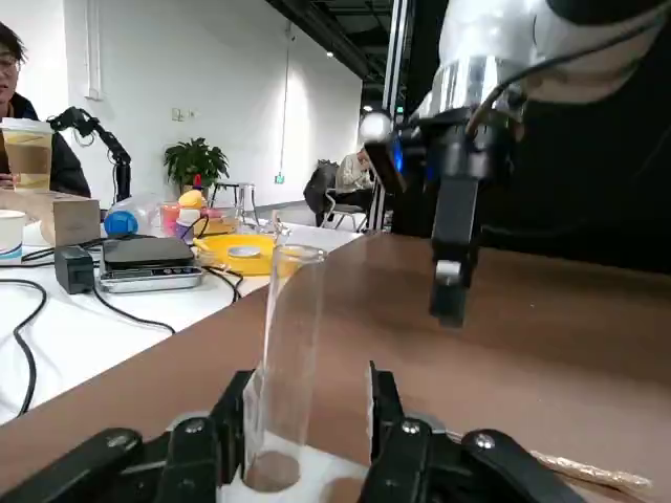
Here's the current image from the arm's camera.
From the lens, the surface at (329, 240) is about 111.1 cm away.
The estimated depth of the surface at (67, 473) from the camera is 8.9 cm.
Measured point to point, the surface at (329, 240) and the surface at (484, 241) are 48.4 cm apart.
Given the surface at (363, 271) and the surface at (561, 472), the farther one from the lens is the surface at (363, 271).
